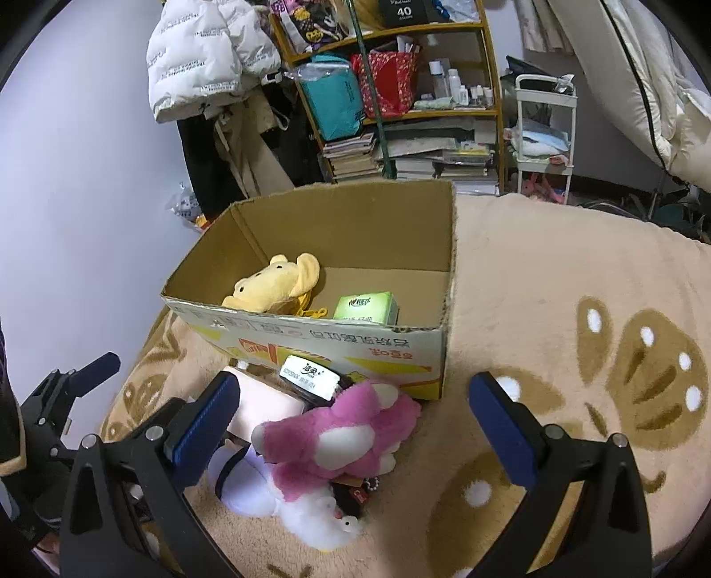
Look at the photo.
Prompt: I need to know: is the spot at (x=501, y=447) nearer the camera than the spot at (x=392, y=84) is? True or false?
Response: True.

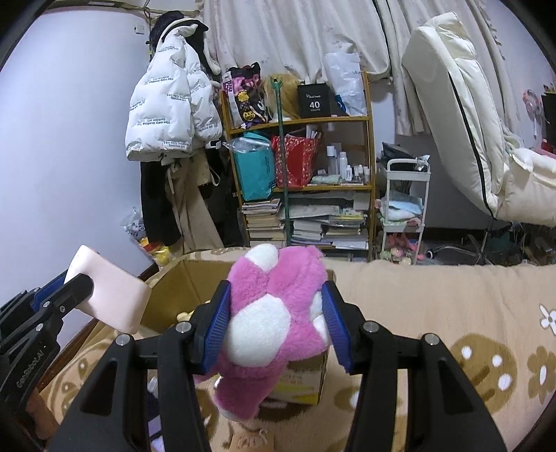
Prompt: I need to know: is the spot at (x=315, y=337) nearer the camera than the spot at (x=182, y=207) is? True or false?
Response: True.

